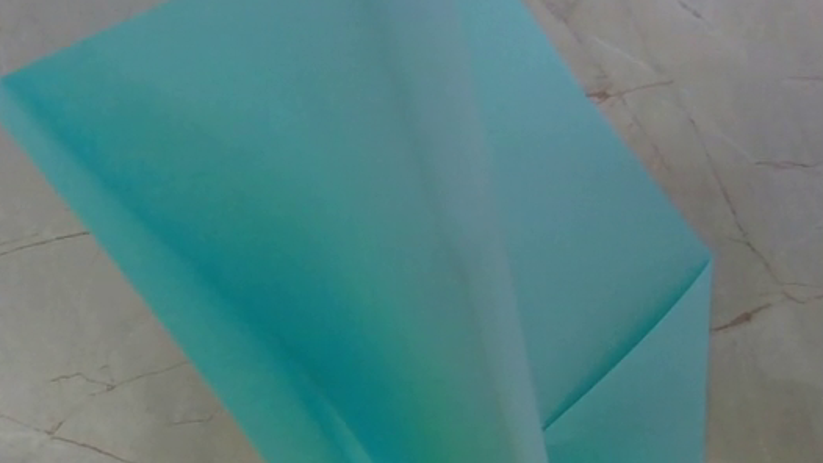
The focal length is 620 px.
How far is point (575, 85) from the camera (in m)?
0.116
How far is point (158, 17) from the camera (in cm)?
10.8
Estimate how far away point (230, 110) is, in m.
0.111
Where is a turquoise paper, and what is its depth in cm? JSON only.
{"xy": [337, 157], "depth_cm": 11.4}
